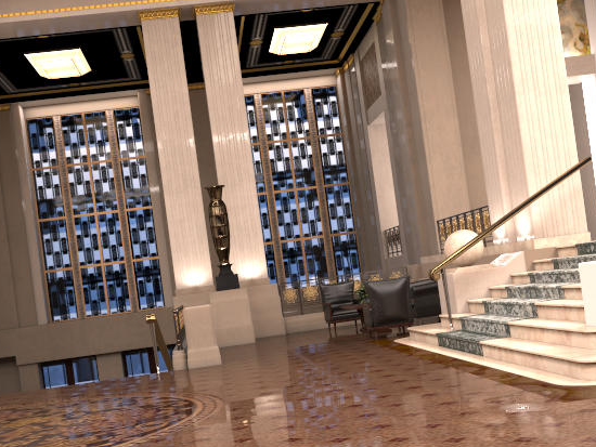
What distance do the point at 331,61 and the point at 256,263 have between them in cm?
873

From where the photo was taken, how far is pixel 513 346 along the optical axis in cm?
829

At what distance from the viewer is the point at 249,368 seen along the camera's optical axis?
37.3 ft

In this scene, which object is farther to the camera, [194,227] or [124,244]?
[124,244]

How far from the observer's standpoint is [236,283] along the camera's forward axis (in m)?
16.5

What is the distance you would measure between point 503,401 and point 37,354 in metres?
19.2

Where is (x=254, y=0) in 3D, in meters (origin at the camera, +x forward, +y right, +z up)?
(18.36, -0.83, 4.23)

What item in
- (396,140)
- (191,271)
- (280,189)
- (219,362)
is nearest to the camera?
(219,362)

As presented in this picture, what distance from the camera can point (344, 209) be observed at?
1013 inches

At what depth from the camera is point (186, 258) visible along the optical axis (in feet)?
58.7

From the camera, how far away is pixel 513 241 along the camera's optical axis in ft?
42.6

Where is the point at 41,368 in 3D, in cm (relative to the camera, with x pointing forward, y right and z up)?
(2426, -652, -370)

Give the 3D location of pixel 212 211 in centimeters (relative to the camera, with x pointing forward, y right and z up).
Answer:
(1662, -148, 20)

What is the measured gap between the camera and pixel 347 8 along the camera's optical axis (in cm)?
2027

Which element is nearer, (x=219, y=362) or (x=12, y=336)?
(x=219, y=362)

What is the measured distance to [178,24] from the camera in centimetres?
1820

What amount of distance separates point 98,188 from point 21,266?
9.26 feet

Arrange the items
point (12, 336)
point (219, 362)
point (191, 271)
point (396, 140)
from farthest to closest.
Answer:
point (12, 336) → point (396, 140) → point (191, 271) → point (219, 362)

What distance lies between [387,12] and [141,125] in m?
8.89

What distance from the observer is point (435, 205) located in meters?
17.7

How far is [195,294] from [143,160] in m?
8.53

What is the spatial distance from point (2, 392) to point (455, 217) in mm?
13038

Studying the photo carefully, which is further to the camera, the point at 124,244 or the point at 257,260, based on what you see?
the point at 124,244
